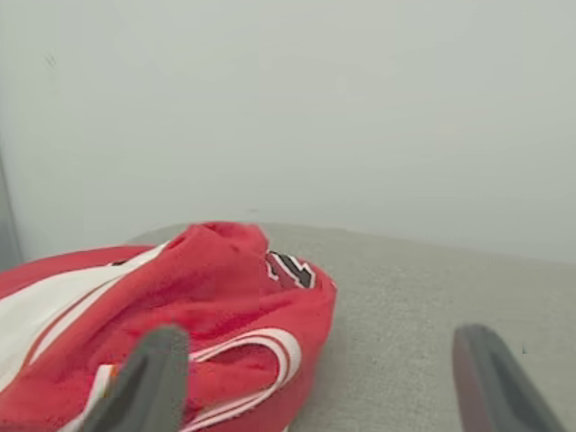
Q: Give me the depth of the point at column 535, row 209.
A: 65.1 cm
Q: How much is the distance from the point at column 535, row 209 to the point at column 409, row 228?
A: 13.1 cm
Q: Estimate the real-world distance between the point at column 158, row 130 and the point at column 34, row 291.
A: 46.2 cm
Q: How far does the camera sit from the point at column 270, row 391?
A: 25.9 cm
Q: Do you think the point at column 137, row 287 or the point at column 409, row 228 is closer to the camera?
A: the point at column 137, row 287
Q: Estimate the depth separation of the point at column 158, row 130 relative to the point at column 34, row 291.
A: 44.2 cm
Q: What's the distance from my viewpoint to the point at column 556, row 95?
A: 61.3 cm
